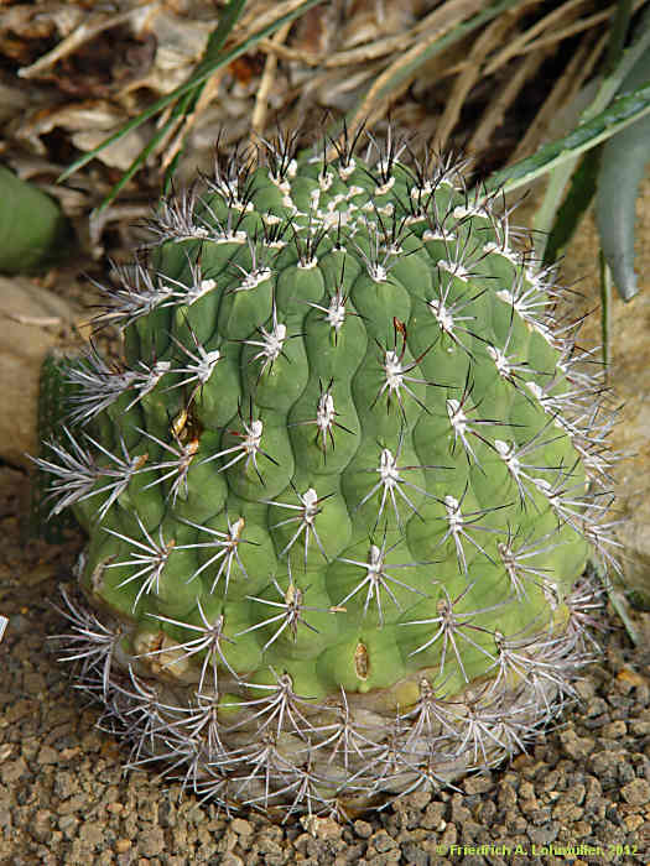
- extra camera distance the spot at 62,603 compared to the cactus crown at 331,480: 10.4 centimeters
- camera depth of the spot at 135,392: 37.7 centimeters
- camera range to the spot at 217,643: 35.2 centimeters
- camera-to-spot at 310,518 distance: 34.1 centimeters
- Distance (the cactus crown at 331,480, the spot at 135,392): 6.8 centimeters
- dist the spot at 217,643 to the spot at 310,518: 4.3 centimeters
